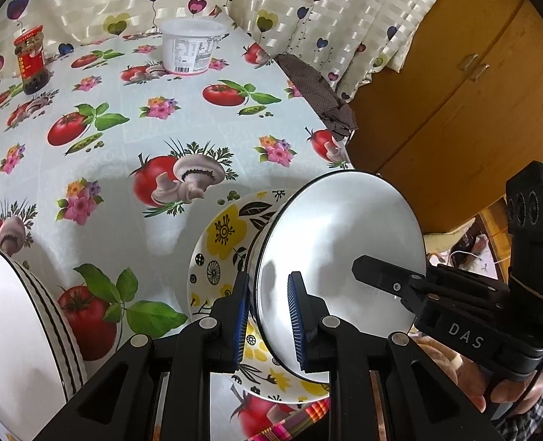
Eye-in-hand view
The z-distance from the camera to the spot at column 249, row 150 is 27.8 cm.
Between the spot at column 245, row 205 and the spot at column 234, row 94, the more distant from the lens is the spot at column 234, row 94.
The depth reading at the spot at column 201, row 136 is 26.3 cm.
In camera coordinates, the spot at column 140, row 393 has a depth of 4.4 cm.
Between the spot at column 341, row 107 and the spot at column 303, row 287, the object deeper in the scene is the spot at column 341, row 107.
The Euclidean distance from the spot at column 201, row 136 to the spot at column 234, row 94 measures 12.1 cm.
